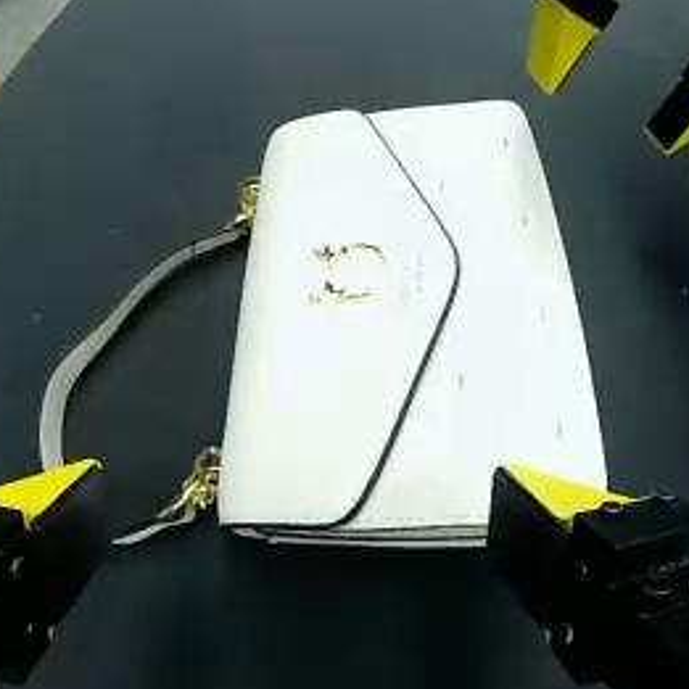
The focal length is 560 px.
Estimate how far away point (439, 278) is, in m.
0.210
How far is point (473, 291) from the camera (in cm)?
20.3
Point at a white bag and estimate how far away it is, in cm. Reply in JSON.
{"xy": [405, 315], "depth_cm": 20.5}
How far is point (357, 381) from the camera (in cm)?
19.7
